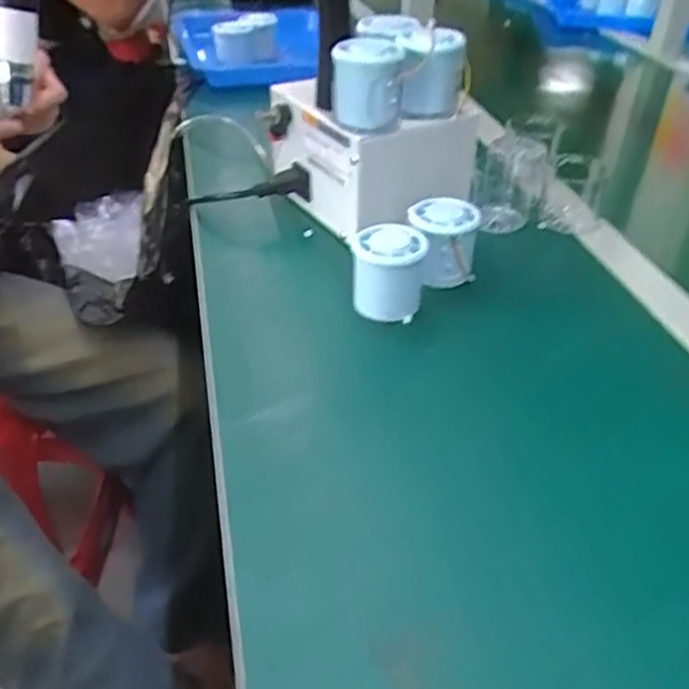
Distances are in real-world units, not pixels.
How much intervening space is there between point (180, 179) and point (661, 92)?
87.9cm

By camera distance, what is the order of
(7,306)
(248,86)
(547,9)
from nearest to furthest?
(7,306)
(248,86)
(547,9)

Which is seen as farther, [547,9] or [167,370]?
[547,9]

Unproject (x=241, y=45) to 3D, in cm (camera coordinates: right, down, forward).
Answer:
(-15.7, -45.9, 109.8)

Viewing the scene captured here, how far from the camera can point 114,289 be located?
910mm

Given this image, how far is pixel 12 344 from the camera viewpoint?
2.773 feet

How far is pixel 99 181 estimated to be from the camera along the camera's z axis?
1155mm

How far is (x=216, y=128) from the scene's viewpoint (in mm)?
873

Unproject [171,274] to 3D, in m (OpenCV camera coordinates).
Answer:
(-0.204, -0.082, 0.841)

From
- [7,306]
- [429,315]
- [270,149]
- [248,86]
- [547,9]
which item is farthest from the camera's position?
[547,9]

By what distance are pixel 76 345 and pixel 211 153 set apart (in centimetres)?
29.0

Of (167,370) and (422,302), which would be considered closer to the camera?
(422,302)

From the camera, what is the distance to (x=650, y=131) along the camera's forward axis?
131.0 cm

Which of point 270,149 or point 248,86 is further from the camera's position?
point 248,86

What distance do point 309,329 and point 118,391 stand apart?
1.312ft

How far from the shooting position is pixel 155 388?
0.894 m

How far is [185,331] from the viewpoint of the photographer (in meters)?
0.892

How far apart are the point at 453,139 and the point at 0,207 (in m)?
0.787

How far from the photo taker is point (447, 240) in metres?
0.574

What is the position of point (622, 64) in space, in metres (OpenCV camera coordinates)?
(0.563, -0.567, 1.449)

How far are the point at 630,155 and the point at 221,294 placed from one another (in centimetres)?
101.9

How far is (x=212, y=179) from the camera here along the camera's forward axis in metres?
0.914

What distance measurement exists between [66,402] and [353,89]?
0.539 metres
